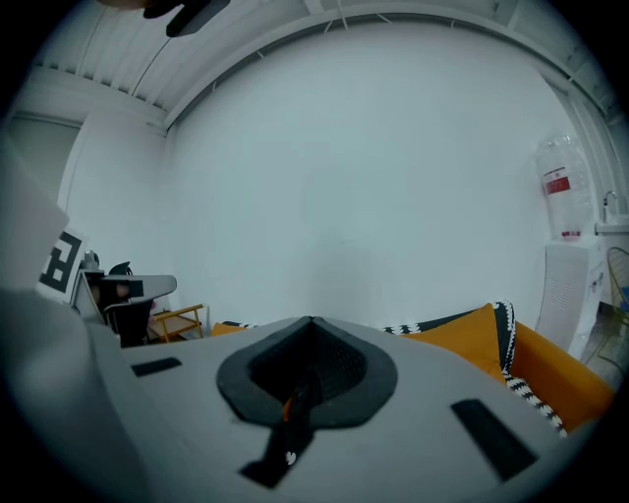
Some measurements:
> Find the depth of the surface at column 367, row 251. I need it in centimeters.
about 53.2 cm
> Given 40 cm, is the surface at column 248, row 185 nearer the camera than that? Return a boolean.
false
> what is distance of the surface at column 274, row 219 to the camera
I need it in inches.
about 25.1 in
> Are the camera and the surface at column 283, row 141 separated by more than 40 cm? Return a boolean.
true
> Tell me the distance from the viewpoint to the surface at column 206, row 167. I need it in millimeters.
about 774 mm
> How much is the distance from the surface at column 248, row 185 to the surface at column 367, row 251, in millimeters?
about 636 mm
